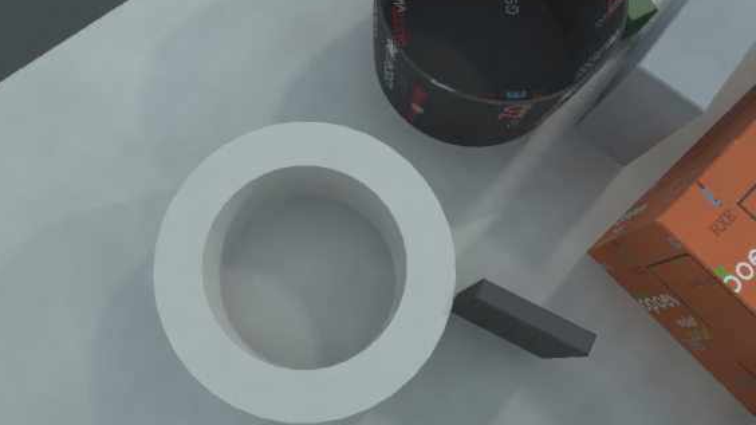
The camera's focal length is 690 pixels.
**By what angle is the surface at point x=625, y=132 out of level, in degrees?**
90

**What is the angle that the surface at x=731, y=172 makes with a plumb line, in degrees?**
90

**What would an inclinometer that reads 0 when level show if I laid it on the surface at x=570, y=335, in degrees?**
1

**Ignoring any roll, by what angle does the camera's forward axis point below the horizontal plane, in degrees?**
77

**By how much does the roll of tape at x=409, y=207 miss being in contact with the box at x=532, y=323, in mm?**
6

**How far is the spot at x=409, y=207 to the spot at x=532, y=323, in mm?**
60

